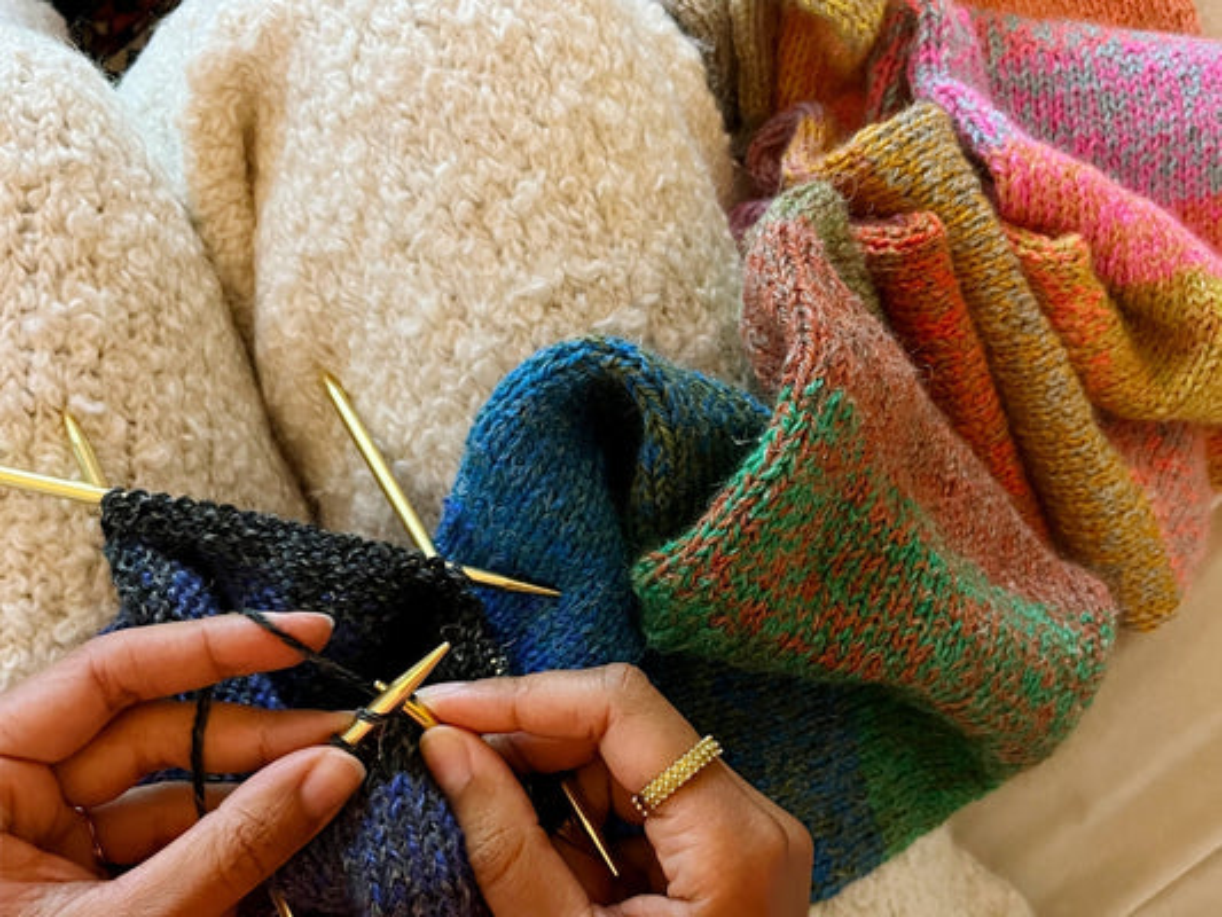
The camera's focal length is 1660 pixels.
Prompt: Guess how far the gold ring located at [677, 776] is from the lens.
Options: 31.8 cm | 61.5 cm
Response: 31.8 cm

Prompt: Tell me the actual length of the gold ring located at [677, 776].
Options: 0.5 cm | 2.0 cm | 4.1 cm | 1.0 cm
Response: 2.0 cm

